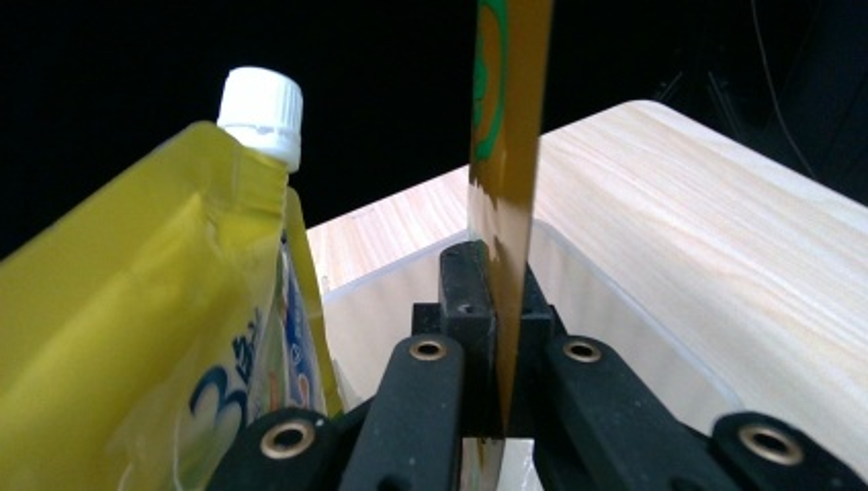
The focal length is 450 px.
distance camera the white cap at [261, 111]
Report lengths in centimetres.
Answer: 10.7
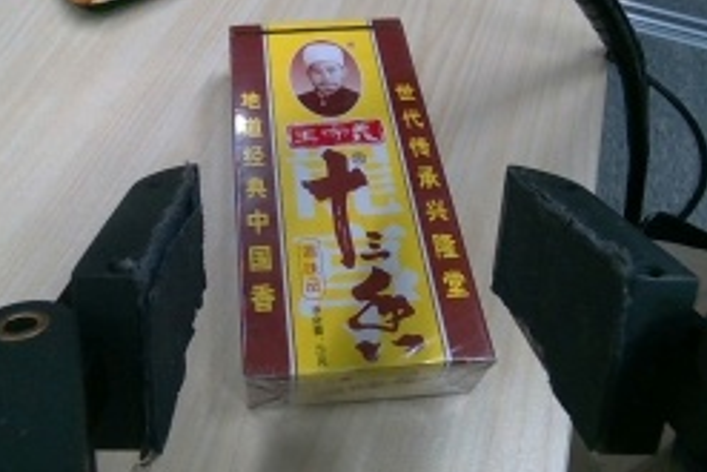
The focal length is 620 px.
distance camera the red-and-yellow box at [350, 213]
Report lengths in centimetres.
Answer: 16.4
